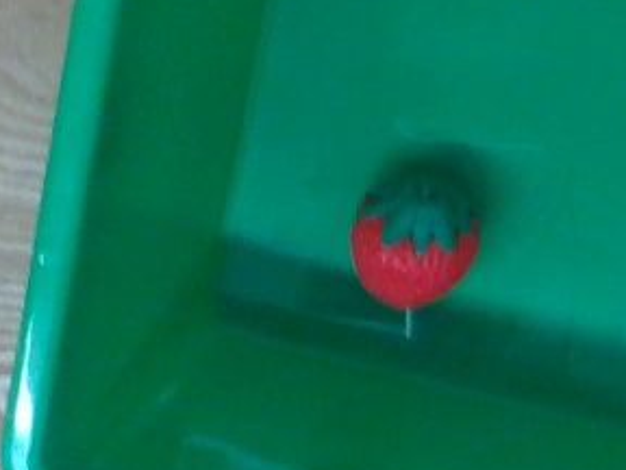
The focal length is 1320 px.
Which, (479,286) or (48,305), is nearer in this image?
(48,305)

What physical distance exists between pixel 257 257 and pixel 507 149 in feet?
0.21

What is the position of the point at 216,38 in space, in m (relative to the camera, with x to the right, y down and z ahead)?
(-0.019, -0.038, 0.262)

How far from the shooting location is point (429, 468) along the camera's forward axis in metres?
0.26

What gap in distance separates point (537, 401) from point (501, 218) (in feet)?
0.14

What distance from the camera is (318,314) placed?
1.005 feet

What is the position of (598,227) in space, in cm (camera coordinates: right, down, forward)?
(6.4, -0.2, 29.5)

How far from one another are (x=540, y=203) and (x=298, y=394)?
0.229 ft

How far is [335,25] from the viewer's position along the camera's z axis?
0.30 metres

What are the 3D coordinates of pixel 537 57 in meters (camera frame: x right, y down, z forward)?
(0.050, -0.039, 0.293)

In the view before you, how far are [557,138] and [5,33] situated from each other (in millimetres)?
132

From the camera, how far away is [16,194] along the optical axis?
325mm

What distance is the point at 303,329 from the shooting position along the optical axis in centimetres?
30.7

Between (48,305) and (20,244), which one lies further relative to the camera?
(20,244)

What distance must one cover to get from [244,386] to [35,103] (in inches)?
3.61

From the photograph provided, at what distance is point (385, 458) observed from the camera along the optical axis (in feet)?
0.86

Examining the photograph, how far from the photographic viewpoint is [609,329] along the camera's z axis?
0.30 meters

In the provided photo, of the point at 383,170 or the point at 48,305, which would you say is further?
the point at 383,170

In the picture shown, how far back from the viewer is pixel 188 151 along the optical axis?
26.1 cm

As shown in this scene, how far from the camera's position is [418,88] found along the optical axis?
0.30m

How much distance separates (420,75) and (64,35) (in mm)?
86
